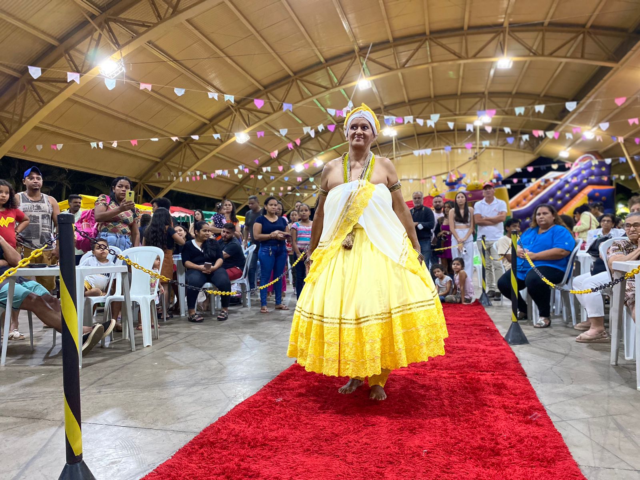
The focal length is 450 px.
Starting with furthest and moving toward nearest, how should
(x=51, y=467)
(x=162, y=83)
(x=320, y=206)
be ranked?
(x=162, y=83), (x=320, y=206), (x=51, y=467)

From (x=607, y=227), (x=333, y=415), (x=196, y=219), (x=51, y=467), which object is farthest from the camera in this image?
(x=196, y=219)

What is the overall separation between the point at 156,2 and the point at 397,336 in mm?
9228

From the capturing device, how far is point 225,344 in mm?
4156

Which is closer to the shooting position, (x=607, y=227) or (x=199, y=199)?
(x=607, y=227)

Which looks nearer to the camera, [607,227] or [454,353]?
[454,353]

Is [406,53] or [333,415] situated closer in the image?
[333,415]

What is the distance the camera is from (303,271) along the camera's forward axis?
613 centimetres

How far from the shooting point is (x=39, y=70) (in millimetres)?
8023

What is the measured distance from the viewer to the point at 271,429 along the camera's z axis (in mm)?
2152

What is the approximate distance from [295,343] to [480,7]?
11201mm

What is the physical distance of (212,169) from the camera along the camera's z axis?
60.8 feet

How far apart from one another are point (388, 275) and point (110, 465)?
1.54m

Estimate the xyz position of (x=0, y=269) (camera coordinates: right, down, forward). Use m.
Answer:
(-2.49, 0.23, 3.53)

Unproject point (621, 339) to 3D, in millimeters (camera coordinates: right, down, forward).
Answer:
(2564, 848, 3857)

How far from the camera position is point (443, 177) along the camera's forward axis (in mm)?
22266

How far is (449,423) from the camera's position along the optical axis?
217 cm

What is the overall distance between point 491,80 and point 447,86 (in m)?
1.52

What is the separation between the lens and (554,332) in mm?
4410

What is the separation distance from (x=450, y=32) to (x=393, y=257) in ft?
38.3

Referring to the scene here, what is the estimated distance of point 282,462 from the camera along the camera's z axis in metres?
1.81

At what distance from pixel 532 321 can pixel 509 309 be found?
2.88ft

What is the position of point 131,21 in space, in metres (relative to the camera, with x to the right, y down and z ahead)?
(-3.75, -4.35, 9.04)
